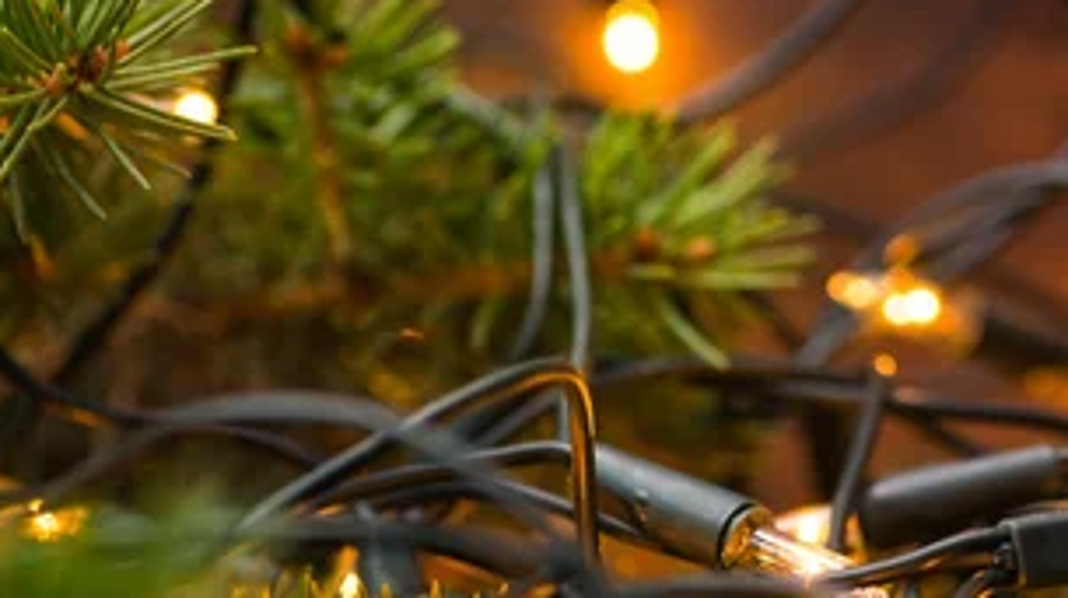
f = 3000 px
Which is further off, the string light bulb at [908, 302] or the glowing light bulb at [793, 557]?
The string light bulb

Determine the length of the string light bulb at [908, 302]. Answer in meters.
0.02 meters

